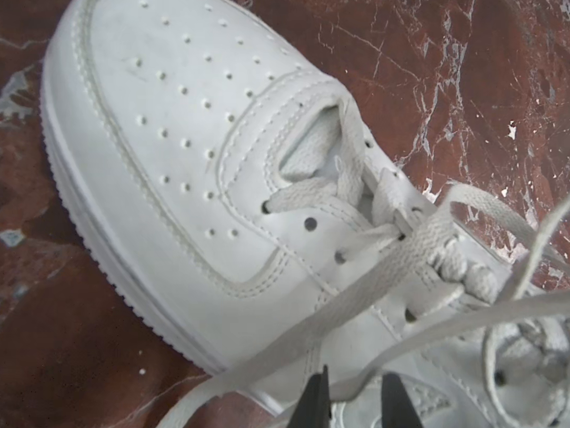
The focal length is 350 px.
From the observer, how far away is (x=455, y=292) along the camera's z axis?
9.1 centimetres

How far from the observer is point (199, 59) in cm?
11.2

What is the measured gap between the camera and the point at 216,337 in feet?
0.406

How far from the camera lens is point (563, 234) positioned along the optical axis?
9.59 inches

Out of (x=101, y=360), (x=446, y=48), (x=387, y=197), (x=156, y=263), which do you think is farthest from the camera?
(x=446, y=48)

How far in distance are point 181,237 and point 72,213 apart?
4.7 centimetres

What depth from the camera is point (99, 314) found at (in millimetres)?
147

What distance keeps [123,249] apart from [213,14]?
0.249 ft

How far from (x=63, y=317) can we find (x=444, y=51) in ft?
0.826

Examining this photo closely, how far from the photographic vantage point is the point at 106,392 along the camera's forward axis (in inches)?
5.66

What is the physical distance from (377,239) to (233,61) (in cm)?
6.8

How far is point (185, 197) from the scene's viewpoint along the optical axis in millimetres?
112

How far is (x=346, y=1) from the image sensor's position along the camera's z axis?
209 millimetres

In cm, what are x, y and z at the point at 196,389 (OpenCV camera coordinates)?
(-3.0, 5.8, 13.8)

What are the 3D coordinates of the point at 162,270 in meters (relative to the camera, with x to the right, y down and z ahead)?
(-0.036, 0.016, 0.121)

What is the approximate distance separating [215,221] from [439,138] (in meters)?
0.167

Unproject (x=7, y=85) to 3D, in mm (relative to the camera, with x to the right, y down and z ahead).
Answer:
(-99, -45, 149)

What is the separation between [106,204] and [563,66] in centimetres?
37.7

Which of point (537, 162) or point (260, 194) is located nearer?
point (260, 194)

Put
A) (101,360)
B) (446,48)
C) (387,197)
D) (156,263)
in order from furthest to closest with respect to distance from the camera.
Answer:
(446,48), (101,360), (156,263), (387,197)

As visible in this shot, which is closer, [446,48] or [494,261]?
[494,261]

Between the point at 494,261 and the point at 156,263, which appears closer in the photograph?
the point at 494,261

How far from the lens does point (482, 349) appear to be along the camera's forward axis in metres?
0.085
